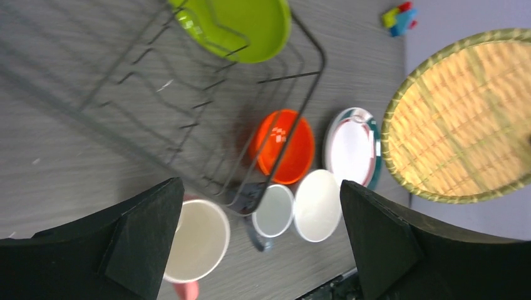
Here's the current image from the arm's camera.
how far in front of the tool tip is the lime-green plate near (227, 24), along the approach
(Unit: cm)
25.1 cm

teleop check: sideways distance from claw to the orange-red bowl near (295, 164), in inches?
right by 2.1 in

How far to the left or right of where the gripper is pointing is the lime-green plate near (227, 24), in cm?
left by 4.3 cm

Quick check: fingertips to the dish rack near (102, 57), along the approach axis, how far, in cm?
19.6 cm

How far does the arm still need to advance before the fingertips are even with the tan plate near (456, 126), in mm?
114 mm

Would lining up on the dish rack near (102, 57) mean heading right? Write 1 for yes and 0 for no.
0

